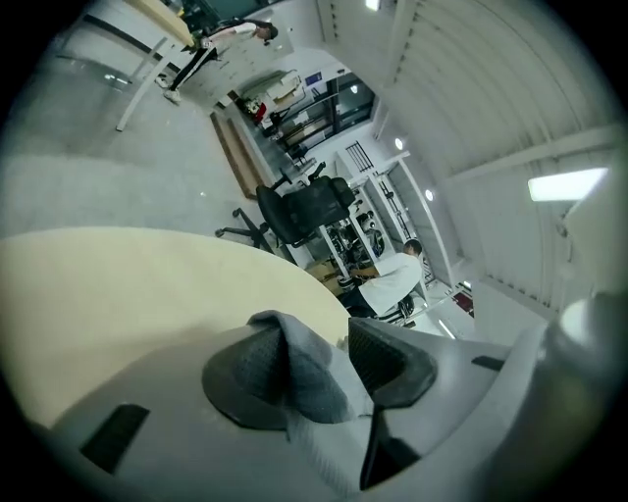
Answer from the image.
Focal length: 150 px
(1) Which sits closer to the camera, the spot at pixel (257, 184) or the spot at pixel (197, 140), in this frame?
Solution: the spot at pixel (197, 140)
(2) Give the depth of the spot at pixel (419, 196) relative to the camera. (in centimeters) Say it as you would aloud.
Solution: one hundred forty-eight centimetres
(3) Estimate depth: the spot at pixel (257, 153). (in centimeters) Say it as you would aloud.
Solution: two hundred twenty centimetres
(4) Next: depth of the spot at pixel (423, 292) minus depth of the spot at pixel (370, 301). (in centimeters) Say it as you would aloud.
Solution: forty-one centimetres
